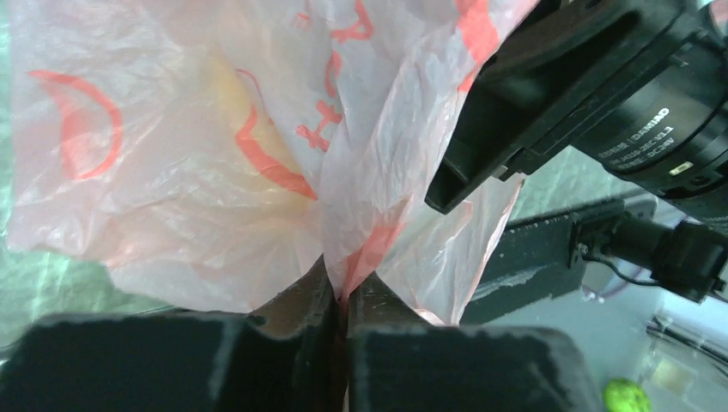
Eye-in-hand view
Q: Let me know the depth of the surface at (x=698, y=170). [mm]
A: 138 mm
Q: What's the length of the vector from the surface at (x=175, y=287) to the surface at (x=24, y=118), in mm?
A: 112 mm
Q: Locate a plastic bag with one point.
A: (x=197, y=172)
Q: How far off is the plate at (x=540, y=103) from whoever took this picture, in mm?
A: not in view
